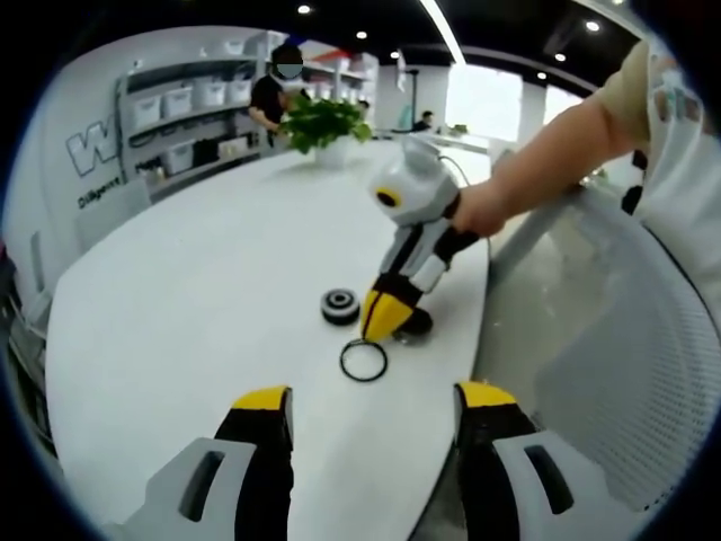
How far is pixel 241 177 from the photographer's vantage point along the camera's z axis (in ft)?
2.717

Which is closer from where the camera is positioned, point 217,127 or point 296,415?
point 296,415

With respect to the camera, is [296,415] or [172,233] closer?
[296,415]

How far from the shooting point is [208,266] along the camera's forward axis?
33.3 cm

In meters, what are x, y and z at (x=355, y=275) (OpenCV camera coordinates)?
(-0.019, -0.003, 0.322)

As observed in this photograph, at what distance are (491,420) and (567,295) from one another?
23.8 centimetres

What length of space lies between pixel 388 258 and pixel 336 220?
0.234 metres

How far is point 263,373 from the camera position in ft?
0.658

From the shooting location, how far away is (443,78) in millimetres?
3407

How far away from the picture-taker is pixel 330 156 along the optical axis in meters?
0.813

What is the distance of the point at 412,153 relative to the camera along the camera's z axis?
19.4cm

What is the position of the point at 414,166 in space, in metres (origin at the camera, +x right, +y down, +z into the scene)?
(0.041, -0.102, 0.201)

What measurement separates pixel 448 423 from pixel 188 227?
2.117 ft

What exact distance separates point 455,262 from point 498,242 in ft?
0.452

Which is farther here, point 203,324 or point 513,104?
point 513,104

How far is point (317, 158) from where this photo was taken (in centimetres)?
83.8

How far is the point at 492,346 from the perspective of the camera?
0.875ft
